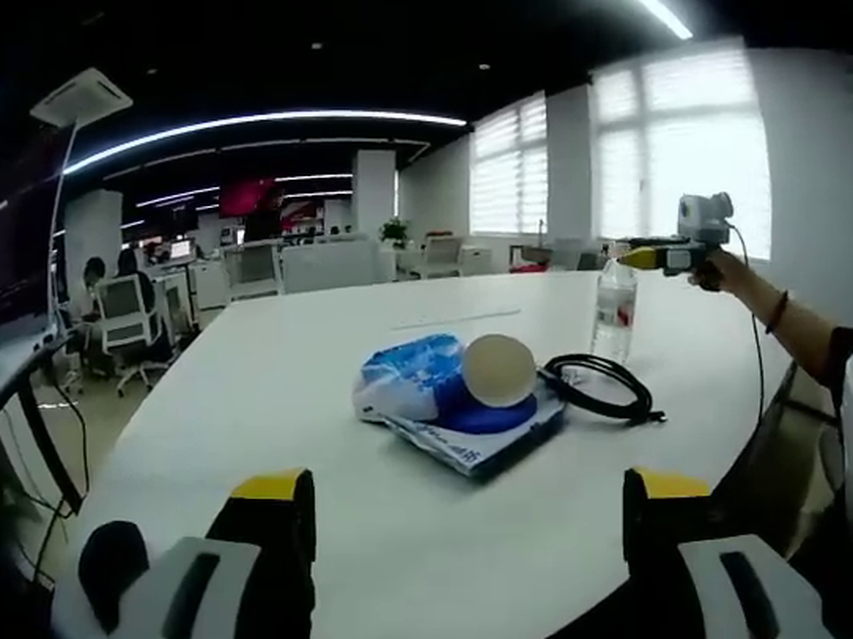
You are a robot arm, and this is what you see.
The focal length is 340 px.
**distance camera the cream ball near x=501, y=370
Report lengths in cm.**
~31.9 centimeters

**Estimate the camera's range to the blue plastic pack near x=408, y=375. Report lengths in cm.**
~29.7 centimeters

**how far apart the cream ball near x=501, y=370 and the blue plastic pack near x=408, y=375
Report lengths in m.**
~0.088 meters

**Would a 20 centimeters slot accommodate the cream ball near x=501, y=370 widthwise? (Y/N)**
Y

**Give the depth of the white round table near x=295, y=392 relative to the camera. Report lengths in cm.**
~37.0 centimeters

